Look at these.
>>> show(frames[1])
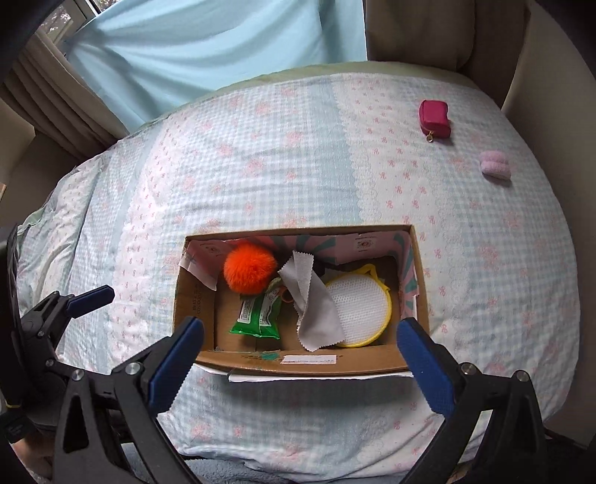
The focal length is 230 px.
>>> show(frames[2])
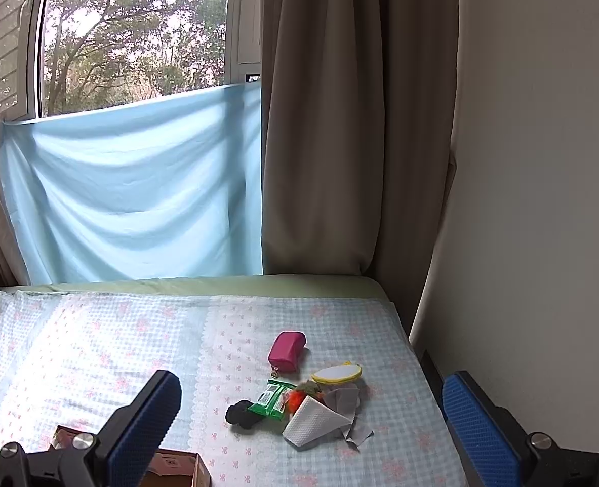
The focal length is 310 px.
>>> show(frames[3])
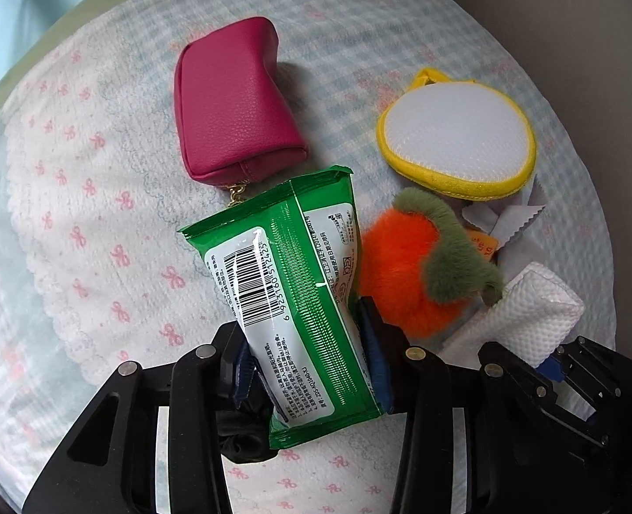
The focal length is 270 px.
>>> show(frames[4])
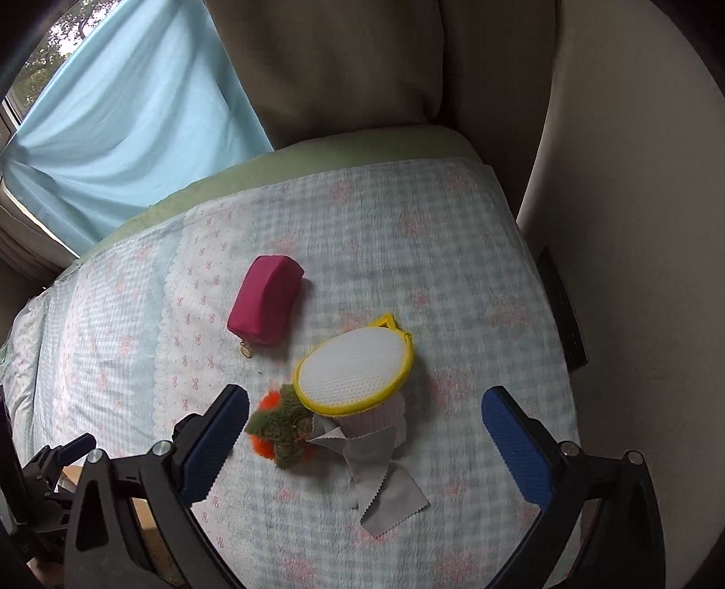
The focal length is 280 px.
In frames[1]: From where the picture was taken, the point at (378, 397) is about 27.3 cm away.
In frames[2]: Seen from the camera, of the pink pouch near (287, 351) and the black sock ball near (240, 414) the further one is the pink pouch.
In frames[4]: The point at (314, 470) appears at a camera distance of 24.8 cm.
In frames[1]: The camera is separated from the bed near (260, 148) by 46.5 cm.
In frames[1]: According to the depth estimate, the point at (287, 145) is 45.2 cm from the camera.
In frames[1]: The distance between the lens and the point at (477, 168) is 34.7 cm.
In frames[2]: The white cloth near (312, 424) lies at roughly 51.9 cm from the camera.
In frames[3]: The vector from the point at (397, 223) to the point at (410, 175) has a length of 2.7 cm.
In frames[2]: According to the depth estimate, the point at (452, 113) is 77.7 cm from the camera.
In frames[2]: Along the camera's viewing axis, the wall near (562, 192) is 42.4 cm out.
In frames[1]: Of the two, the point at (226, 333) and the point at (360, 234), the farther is the point at (226, 333).
